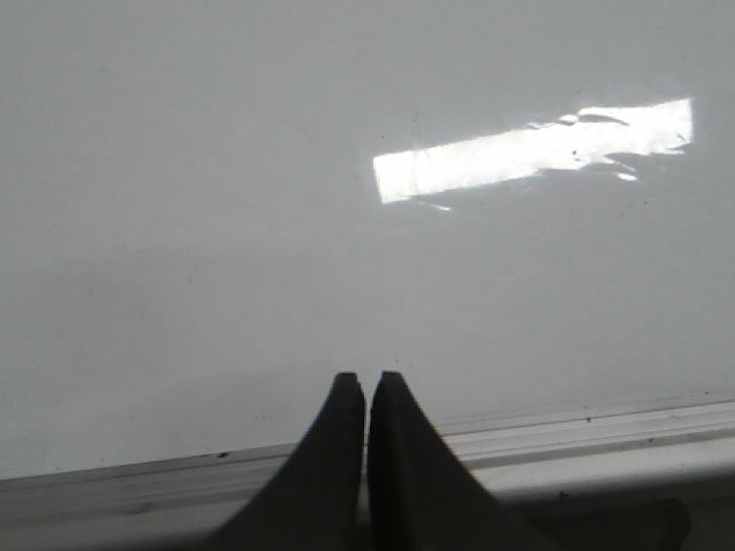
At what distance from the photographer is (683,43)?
0.796 feet

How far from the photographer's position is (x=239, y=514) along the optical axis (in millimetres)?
68

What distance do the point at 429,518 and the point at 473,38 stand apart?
22.1 cm

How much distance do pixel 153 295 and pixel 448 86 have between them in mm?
149

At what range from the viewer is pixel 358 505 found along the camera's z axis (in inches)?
2.77

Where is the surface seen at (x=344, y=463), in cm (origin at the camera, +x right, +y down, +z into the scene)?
(-0.3, 2.6, 8.1)

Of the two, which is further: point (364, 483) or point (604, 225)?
point (604, 225)

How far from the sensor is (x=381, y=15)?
0.243 metres

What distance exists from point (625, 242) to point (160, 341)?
0.188 meters

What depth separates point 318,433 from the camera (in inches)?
3.48

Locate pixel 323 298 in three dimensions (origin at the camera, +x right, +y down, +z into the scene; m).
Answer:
(-0.018, 0.009, 0.227)

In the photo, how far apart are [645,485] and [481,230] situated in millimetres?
107

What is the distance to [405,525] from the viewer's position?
6.7 cm

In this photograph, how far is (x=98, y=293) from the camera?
0.223 m

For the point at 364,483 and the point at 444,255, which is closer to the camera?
the point at 364,483

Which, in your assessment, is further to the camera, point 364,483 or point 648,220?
point 648,220

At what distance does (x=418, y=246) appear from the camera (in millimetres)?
229

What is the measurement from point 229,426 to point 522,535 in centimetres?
17.6

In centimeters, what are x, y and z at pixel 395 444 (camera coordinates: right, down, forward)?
(0.4, 2.5, 8.6)

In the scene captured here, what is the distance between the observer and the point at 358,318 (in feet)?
0.744
